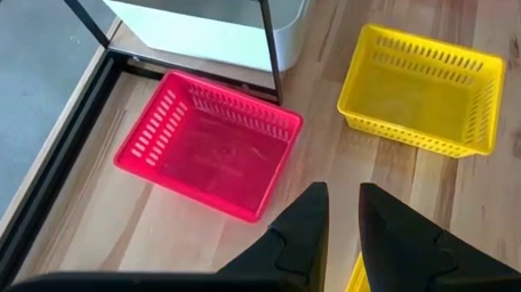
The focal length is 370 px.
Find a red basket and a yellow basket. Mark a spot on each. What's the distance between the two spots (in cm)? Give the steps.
Red basket: at (207, 145), depth ≈ 40.9 cm
Yellow basket: at (423, 87), depth ≈ 43.3 cm
Difference in the image plane ≈ 25.5 cm
Depth difference = 43.3 − 40.9 = 2.4 cm
Distance = √(difference in the image plane² + depth difference²) = √(25.5² + 2.4²) = 25.6 cm
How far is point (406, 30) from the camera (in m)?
0.466
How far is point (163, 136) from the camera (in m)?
0.397
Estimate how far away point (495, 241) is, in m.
0.370
